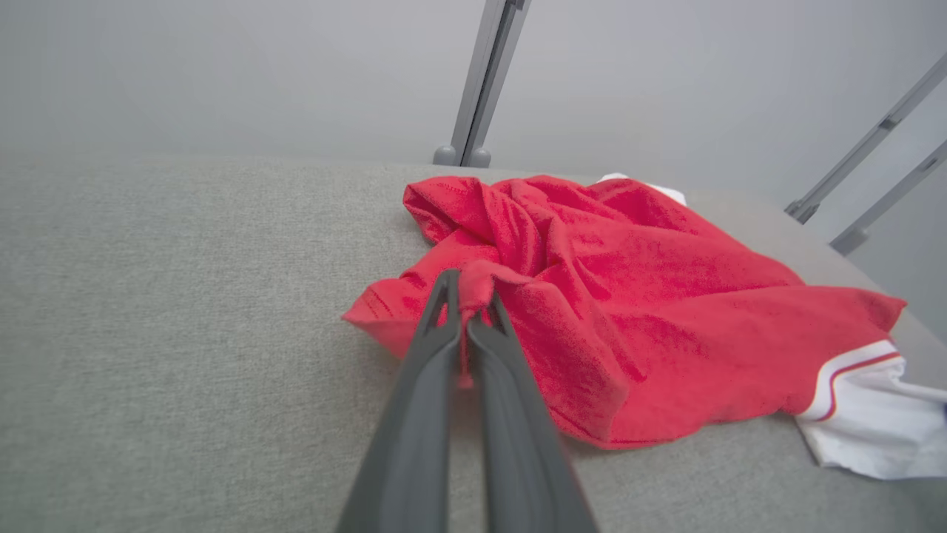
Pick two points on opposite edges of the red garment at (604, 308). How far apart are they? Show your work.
True size ≈ 27.6 cm
Endpoints: (419, 225), (811, 401)
Size in the image = √((811 - 419)² + (401 - 225)²) = 430 px
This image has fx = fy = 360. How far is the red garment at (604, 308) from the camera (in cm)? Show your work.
Depth = focal length · true size / size in the image = 360 · 27.6 / 430 = 23.1 cm
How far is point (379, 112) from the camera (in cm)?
56.8
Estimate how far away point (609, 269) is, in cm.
25.8
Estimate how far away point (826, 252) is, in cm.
43.4
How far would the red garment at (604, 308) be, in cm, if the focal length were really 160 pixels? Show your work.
Depth = focal length · true size / size in the image = 160 · 27.6 / 430 = 10.3 cm
